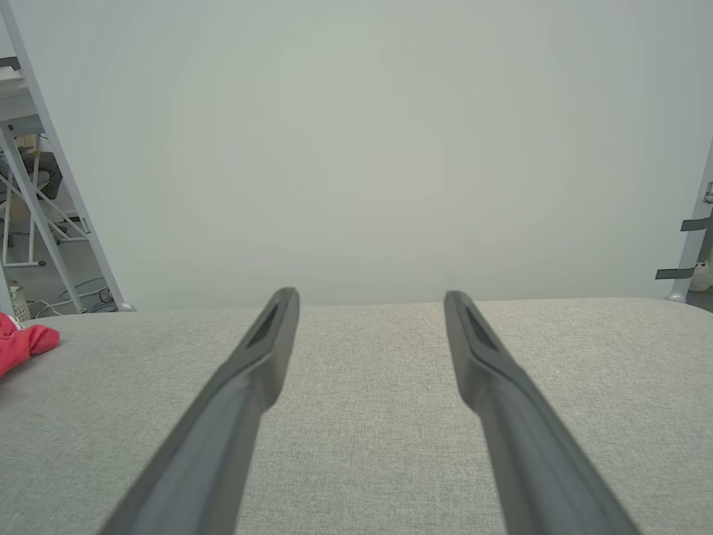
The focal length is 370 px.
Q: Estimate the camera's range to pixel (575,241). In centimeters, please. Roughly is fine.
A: 65 cm
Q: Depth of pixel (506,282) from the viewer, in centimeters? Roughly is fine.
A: 70 cm
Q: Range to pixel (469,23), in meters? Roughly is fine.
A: 0.53 m
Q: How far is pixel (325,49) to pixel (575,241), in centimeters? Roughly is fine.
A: 54 cm
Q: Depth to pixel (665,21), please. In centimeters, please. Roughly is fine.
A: 49 cm
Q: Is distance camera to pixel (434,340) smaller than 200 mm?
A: no
